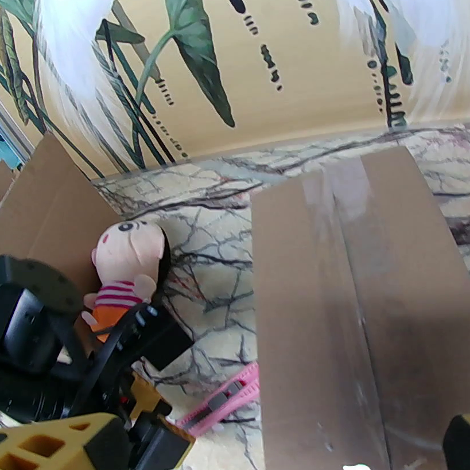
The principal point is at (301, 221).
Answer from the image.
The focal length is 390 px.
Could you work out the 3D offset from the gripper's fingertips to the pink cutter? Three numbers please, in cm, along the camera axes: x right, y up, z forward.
(-5.5, -12.7, 27.7)

